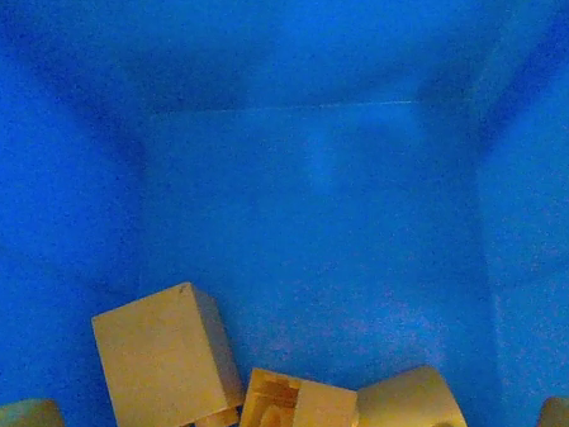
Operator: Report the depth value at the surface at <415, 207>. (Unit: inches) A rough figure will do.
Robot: 7
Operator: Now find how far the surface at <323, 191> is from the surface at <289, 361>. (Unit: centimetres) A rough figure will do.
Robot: 6
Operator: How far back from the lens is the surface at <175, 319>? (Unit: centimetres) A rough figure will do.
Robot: 15
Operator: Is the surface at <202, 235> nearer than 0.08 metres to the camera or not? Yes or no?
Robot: no
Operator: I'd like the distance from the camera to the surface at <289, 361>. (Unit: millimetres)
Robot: 169
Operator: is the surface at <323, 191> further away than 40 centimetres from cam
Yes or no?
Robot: no
